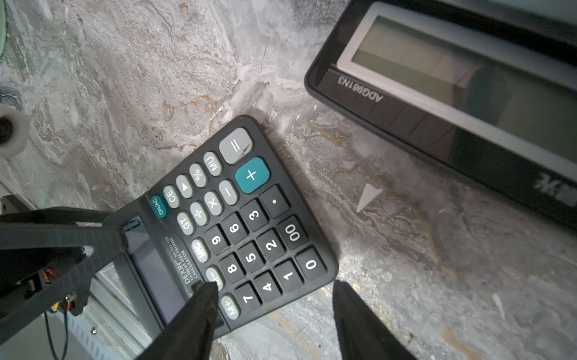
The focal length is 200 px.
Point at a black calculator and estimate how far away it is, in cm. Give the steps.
Position in the image: (223, 224)
Opposite edges: (171, 170), (256, 318)
Size in the image = sqrt((256 - 171)^2 + (318 - 170)^2) = 171 px
Physical size: about 11.7 cm
Distance = focal length * physical size / size in the image = 200 * 11.7 / 171 = 13.7 cm
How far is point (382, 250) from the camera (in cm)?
12.6
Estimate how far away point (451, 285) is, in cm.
11.5
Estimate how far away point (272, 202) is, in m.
0.13
